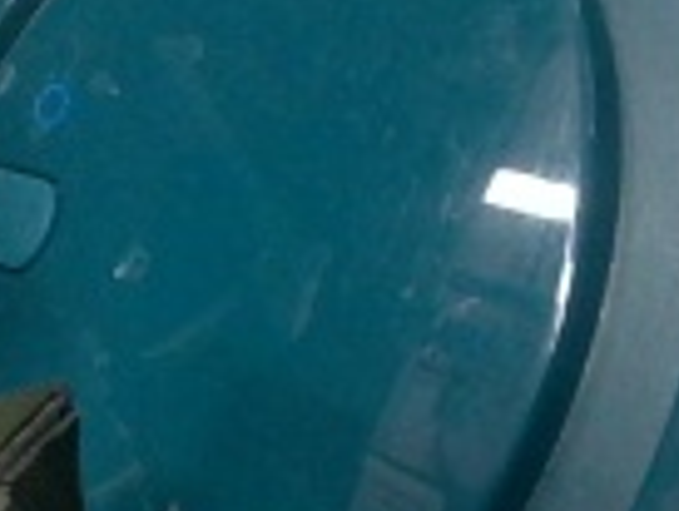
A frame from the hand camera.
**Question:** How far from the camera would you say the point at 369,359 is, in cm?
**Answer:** The point at 369,359 has a depth from the camera of 8.1 centimetres.

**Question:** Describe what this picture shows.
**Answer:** A close, blurry view of a scuffed, shiny teal surface with a curved dark edge, a pale grey-blue band beyond it and a bright white reflection.

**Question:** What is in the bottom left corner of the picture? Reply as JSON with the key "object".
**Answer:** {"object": "dark, blocky object with a brownish top"}

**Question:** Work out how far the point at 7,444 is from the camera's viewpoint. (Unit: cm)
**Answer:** The point at 7,444 appears at a camera distance of 8.0 centimetres.

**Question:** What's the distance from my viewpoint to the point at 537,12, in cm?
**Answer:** By my estimate, the point at 537,12 is 8.1 centimetres from the camera.

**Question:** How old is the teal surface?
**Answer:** The photo can't tell me how old it is.

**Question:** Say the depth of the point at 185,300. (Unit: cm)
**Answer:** Relative to the camera, the point at 185,300 sits at a depth of 9.9 centimetres.

